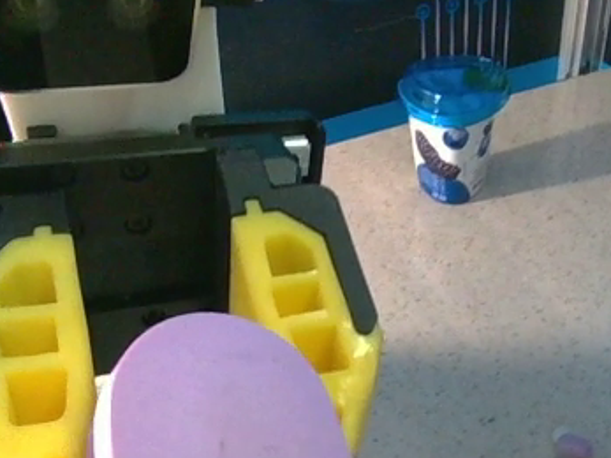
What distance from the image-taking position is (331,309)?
143 millimetres

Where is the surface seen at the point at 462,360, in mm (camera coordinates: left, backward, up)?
(-113, -487, -94)

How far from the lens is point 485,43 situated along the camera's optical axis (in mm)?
846

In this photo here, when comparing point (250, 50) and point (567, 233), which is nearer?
point (567, 233)

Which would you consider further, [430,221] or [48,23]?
[430,221]

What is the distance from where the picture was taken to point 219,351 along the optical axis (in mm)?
115

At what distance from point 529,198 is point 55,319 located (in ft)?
1.866

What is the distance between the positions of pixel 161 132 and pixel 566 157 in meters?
0.586

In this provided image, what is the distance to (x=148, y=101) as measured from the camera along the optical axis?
6.86 inches

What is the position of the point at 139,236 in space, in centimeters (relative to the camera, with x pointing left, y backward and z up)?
(4.1, -17.3, -0.2)

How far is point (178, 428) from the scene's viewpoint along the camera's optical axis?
103 millimetres

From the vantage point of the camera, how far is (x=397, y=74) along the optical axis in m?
0.830

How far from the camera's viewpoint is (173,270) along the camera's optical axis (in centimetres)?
18.3

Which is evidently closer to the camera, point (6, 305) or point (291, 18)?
point (6, 305)

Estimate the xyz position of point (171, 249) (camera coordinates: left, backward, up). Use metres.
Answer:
(0.034, -0.179, -0.005)

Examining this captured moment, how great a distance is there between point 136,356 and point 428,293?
1.507 ft

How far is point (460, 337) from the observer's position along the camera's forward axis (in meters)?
0.505

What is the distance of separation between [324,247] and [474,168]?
1.624ft

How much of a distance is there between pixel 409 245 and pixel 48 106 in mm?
462

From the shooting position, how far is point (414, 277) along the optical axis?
1.862 ft

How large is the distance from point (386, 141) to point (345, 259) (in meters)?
0.612

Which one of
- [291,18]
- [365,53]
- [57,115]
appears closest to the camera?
[57,115]

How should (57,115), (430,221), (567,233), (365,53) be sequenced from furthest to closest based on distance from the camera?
(365,53) → (430,221) → (567,233) → (57,115)
